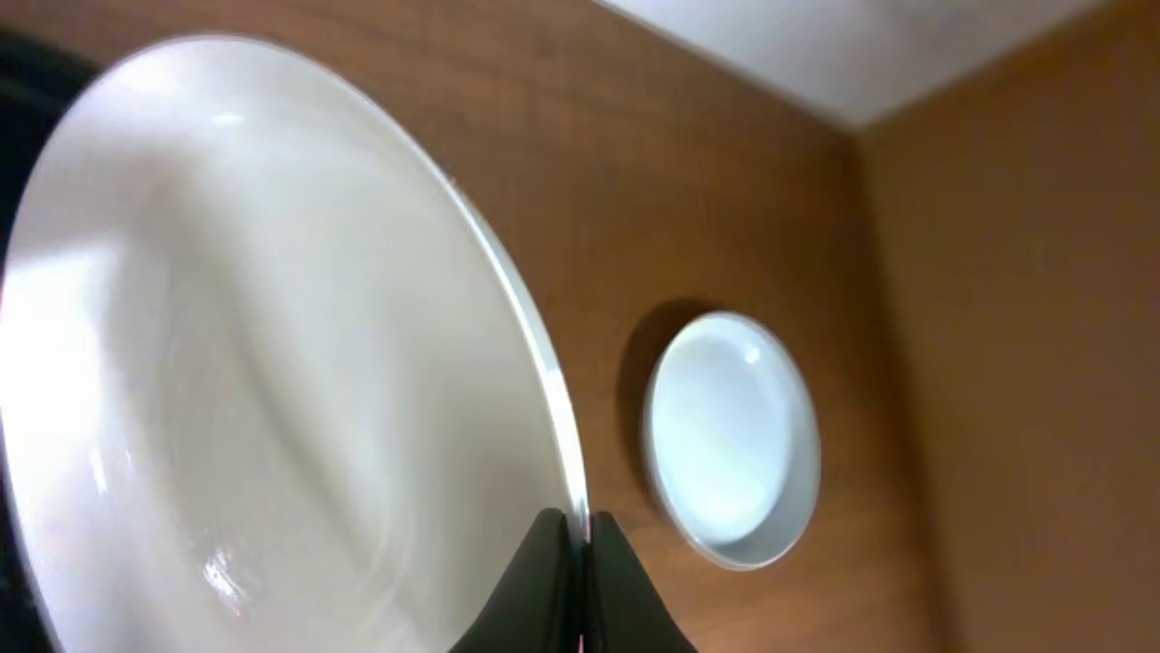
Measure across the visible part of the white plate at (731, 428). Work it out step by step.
True size ≈ 18.5 cm
Opposite edges: (694, 320), (768, 561)
Size in the image = √((768 − 694)² + (561 − 320)²) = 252 px
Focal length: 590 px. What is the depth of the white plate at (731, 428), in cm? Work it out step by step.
Distance from the camera = focal length × true size / size in the image = 590 × 18.5 / 252 = 43.3 cm
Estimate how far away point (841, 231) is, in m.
0.668
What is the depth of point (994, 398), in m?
0.589
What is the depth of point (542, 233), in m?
0.407
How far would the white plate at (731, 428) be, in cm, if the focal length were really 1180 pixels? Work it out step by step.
Distance from the camera = focal length × true size / size in the image = 1180 × 18.5 / 252 = 86.6 cm
